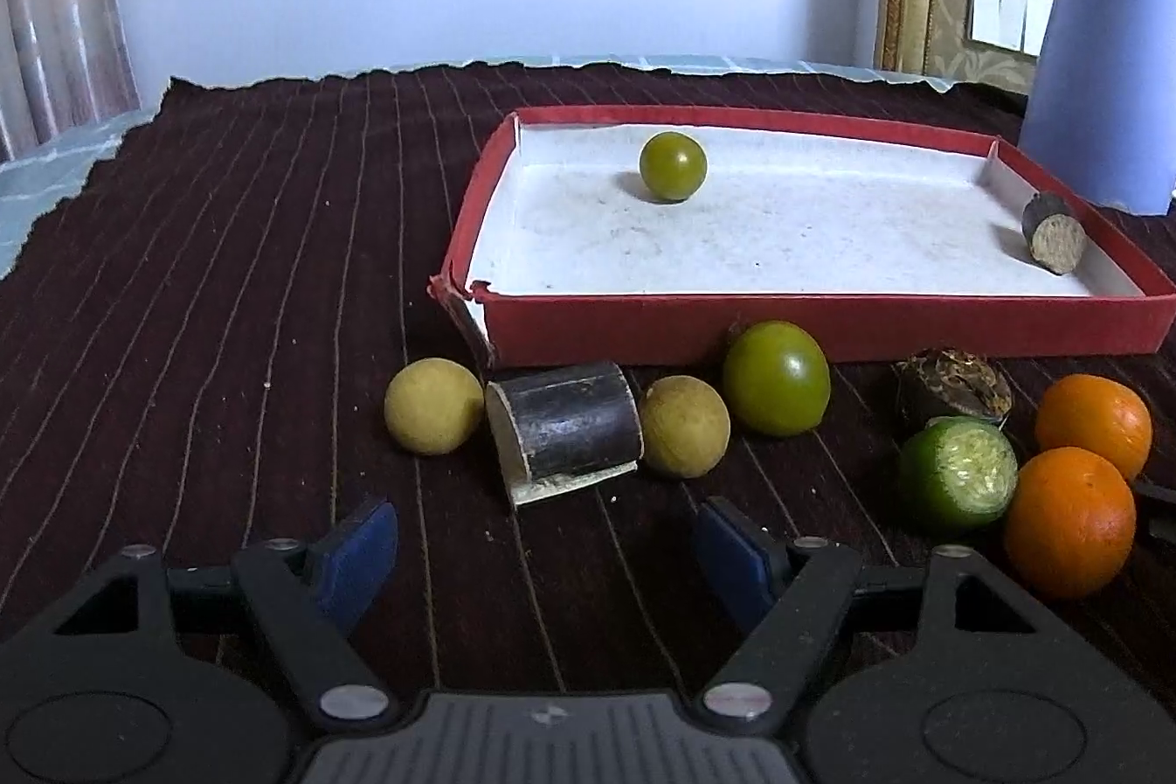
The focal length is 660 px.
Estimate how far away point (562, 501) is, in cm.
17.2
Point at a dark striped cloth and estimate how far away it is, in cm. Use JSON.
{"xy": [205, 314], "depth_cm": 25.3}
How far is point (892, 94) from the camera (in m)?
0.508
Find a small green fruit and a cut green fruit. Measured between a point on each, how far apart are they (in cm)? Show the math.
Small green fruit: at (673, 167), depth ≈ 30.1 cm
Cut green fruit: at (958, 473), depth ≈ 14.1 cm
Difference in the image plane ≈ 12.7 cm
Depth difference = 30.1 - 14.1 = 16.0 cm
Straight-line distance = sqrt(difference in the image plane^2 + depth difference^2) = sqrt(12.7^2 + 16.0^2) = 20.4 cm
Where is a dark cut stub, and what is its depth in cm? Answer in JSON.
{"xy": [1054, 232], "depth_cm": 24.8}
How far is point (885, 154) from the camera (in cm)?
34.0
